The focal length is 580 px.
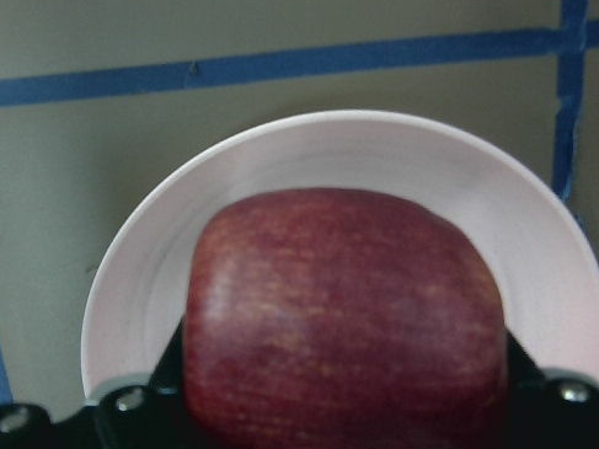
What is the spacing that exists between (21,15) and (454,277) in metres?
0.176

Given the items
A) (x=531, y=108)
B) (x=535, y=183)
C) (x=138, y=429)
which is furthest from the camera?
(x=531, y=108)

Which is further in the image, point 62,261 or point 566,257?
point 62,261

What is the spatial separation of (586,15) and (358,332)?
16.2 cm

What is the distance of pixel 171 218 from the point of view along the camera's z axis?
0.205 meters

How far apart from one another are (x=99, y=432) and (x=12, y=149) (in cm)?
15.0

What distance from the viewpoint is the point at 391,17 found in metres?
0.203

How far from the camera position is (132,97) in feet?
0.691

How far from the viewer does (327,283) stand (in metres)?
0.113

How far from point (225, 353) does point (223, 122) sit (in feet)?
0.394

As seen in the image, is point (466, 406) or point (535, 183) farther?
point (535, 183)

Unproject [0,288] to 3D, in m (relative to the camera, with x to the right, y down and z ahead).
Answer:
(-0.121, 0.026, 0.234)

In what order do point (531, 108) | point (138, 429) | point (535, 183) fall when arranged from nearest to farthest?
point (138, 429) → point (535, 183) → point (531, 108)

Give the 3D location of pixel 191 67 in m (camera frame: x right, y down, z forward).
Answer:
(-0.039, -0.057, 0.207)

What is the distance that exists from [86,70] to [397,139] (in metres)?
0.115

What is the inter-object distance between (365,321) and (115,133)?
143 millimetres

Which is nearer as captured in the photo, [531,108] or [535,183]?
[535,183]

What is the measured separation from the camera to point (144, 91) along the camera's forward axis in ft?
0.689

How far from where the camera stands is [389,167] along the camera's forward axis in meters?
0.208

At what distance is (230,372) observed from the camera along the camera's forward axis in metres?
0.112

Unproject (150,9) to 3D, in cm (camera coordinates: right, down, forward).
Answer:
(-5.3, -7.6, 20.1)

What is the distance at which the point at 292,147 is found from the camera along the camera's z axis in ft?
0.646

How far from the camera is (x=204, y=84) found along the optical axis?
20.9 cm
